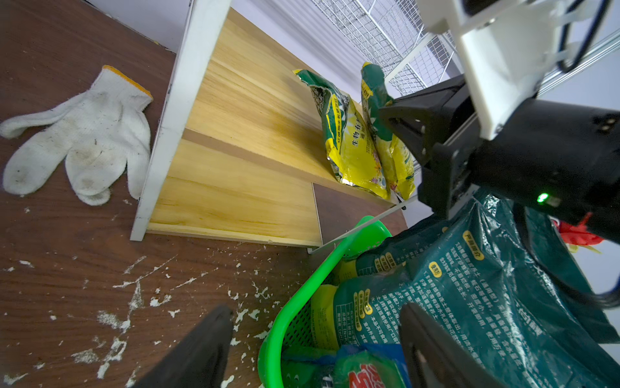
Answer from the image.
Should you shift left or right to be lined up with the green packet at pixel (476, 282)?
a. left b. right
b
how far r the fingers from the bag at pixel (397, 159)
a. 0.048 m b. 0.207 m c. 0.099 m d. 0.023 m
b
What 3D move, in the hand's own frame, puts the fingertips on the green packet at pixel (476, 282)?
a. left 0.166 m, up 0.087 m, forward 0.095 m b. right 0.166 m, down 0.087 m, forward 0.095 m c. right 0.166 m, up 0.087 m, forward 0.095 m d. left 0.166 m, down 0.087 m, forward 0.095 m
b
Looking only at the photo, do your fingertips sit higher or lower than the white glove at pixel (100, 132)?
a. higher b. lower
b
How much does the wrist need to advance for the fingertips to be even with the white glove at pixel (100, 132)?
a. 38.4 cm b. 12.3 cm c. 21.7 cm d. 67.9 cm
c
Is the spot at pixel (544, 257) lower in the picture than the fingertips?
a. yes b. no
b
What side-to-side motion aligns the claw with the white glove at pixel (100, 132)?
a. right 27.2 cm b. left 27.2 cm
b
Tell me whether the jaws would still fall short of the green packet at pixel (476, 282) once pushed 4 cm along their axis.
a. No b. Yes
b
